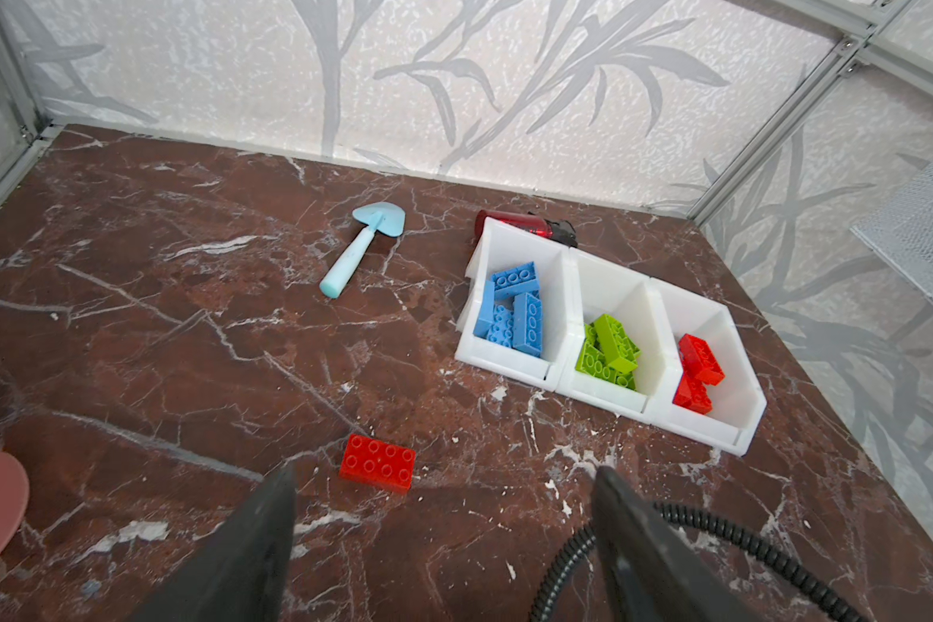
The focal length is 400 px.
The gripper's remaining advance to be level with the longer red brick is 18.7cm.
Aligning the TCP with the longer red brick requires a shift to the left.
